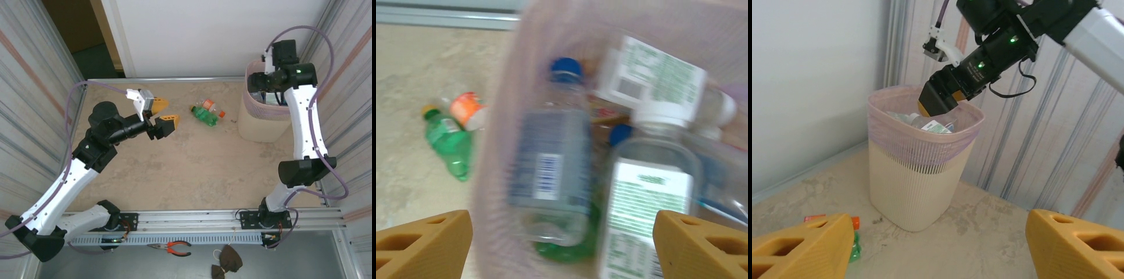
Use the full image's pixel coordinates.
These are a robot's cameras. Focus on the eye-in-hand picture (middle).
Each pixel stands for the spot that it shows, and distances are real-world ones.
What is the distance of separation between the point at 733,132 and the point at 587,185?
0.571 feet

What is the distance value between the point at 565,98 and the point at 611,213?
98 millimetres

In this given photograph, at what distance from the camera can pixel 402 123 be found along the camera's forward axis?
1.439 feet

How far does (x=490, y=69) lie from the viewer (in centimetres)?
46.6

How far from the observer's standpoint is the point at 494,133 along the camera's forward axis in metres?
0.14

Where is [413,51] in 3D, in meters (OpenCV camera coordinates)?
(-0.306, -0.180, 0.472)

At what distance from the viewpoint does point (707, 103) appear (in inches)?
9.72

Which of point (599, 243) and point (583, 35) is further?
point (583, 35)

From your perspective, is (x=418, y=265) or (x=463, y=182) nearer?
(x=418, y=265)

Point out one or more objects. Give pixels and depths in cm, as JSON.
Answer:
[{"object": "white-labelled bottle", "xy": [646, 197], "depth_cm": 16.3}, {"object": "blue cap", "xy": [566, 66], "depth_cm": 21.2}]

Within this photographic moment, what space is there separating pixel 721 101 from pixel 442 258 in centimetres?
27.3

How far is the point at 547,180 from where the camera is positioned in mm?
155

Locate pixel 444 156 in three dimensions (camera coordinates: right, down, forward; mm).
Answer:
(-191, 30, 374)

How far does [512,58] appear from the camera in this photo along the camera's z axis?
0.499ft

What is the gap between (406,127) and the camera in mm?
437

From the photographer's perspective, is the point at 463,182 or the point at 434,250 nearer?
the point at 434,250

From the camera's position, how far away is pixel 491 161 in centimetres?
14.2

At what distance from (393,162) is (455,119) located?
0.15 meters
